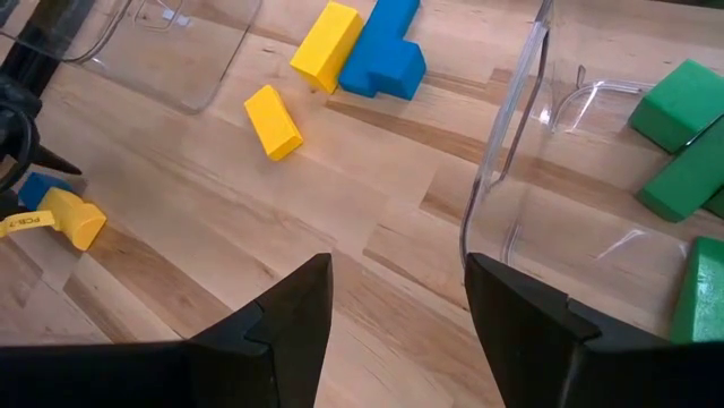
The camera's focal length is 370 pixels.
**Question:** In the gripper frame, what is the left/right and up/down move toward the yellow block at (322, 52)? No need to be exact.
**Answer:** Left 0.05 m and up 0.07 m.

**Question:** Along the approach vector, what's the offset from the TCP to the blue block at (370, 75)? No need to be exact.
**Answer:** 0.19 m.

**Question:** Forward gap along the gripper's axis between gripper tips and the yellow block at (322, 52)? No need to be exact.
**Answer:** 0.21 m.

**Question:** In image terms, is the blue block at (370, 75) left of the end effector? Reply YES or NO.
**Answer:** YES.

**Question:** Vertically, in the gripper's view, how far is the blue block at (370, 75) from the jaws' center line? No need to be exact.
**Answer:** Up 0.05 m.

